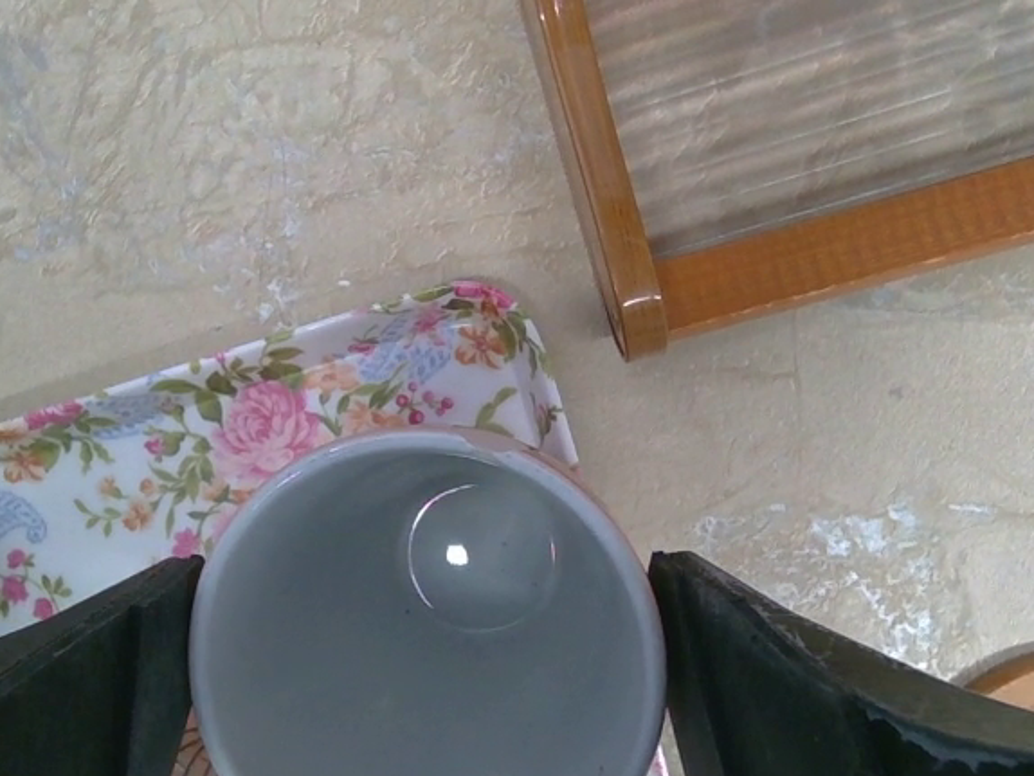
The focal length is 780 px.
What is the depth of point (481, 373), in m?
0.227
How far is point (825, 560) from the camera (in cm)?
22.2
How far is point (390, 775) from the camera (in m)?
0.150
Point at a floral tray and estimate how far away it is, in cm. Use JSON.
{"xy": [33, 508], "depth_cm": 24.5}
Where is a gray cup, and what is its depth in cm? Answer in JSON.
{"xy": [426, 638], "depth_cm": 19.0}
